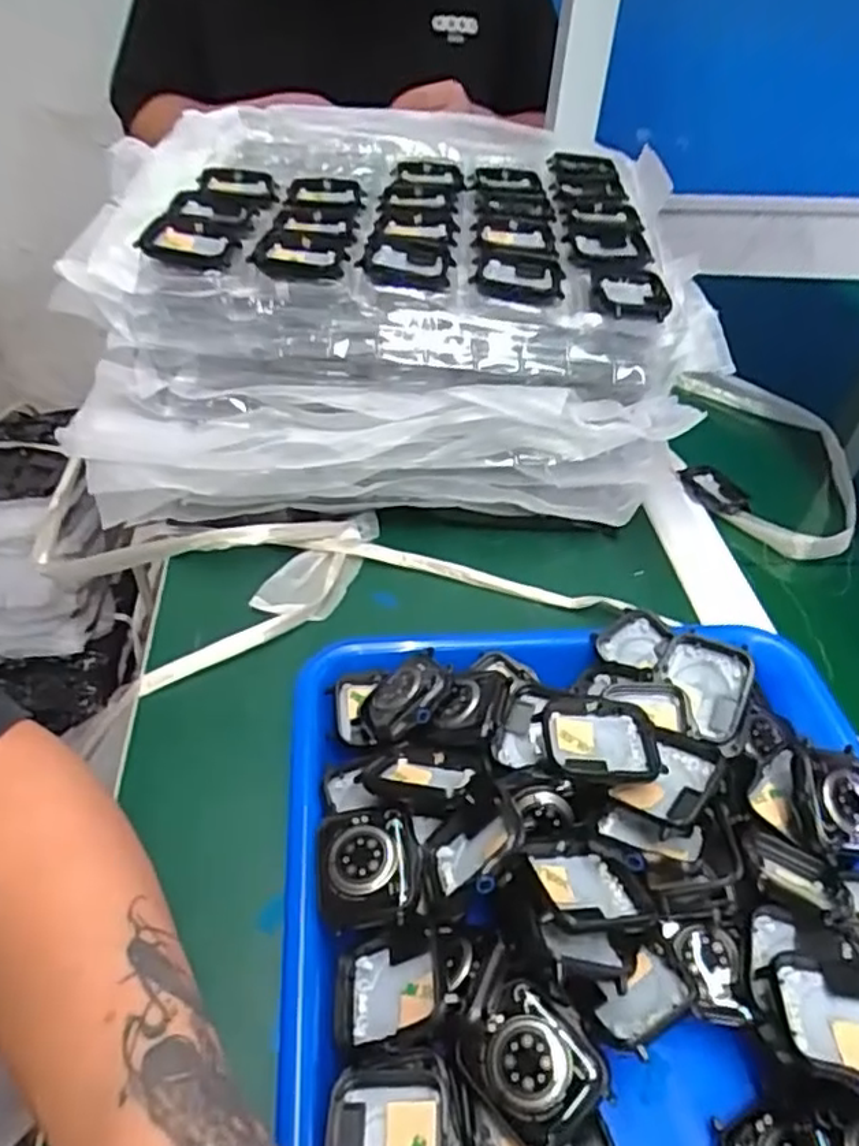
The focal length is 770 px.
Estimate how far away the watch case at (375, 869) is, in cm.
28.1
